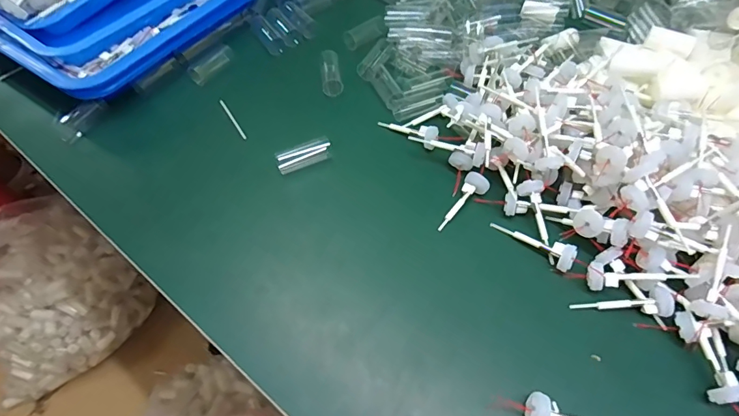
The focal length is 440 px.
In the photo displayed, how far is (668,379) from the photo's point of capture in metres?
0.292

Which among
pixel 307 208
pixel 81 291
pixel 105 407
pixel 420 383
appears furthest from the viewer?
pixel 105 407

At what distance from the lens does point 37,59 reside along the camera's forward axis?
439 millimetres

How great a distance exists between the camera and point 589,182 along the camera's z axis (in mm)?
341

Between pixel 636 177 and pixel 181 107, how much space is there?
1.302 feet

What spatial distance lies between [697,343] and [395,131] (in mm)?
284

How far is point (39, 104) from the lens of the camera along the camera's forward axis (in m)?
0.426

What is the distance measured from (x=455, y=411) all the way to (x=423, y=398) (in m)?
0.022

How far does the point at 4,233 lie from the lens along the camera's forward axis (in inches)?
30.19

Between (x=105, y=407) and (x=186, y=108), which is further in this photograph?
(x=105, y=407)

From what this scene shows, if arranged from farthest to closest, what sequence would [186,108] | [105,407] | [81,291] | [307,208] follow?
[105,407], [81,291], [186,108], [307,208]

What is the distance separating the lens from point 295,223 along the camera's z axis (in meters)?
0.372

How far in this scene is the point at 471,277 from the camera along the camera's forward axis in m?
0.335

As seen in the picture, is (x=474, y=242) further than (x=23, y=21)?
No

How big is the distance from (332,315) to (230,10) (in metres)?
0.368

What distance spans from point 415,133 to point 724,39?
32.2 cm

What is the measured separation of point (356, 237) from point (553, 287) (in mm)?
158

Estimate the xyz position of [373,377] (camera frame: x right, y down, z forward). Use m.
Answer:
(0.003, 0.115, 0.296)

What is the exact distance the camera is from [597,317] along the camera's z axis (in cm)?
31.6

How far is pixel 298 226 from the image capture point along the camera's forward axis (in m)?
0.371

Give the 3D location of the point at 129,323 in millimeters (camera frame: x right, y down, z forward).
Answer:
(-545, 261, 990)

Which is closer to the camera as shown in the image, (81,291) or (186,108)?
(186,108)

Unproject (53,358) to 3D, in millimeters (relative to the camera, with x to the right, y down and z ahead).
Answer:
(-665, 317, 920)
